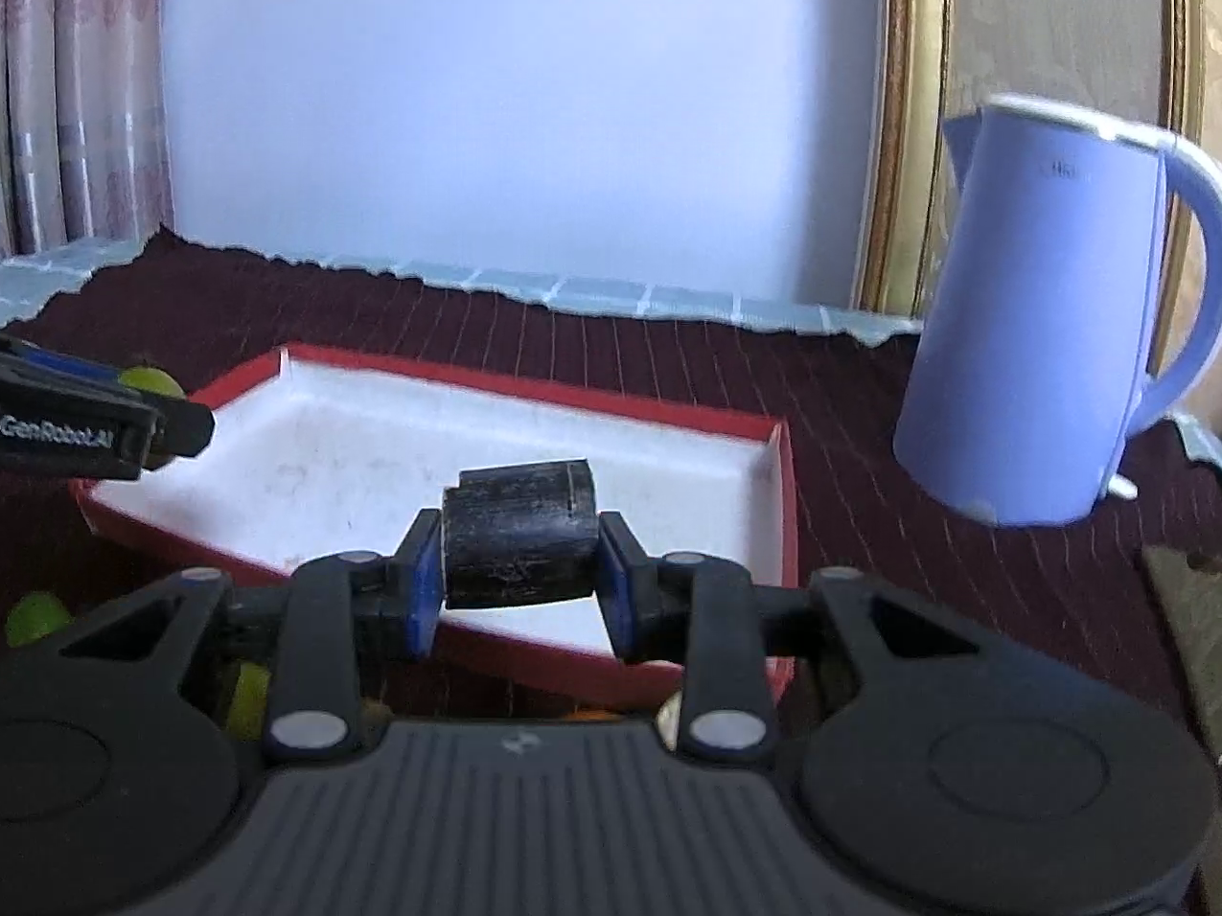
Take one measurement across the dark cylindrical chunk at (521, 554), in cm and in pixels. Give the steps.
Real size: about 2.7 cm
Edges: (514, 466), (525, 604)
Size in pixels = sqrt((525 - 514)^2 + (604 - 466)^2) = 138 px
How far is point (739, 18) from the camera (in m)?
0.786
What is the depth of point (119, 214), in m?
1.214
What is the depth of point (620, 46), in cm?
85.8
